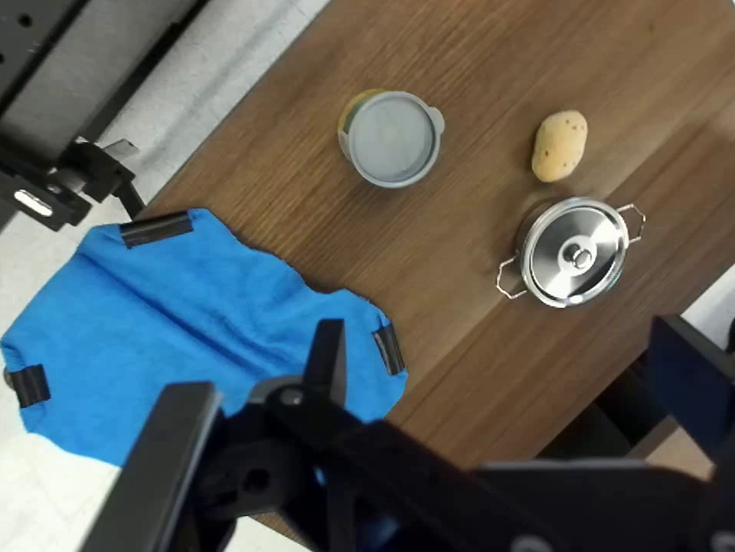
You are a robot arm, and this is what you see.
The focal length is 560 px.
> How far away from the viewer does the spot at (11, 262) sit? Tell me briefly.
That's 1.124 metres.
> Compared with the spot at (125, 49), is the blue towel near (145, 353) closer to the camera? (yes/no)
no
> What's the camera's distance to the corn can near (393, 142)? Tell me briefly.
Approximately 0.396 metres.
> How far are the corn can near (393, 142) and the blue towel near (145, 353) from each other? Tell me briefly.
About 0.265 metres.
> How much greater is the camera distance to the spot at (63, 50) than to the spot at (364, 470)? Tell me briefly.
The spot at (63, 50) is farther by 0.250 metres.
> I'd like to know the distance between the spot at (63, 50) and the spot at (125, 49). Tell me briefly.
Roughly 0.033 metres.
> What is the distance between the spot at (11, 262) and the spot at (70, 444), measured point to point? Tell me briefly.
About 0.779 metres, straight-line.
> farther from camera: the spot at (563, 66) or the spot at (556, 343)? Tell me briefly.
That would be the spot at (556, 343).
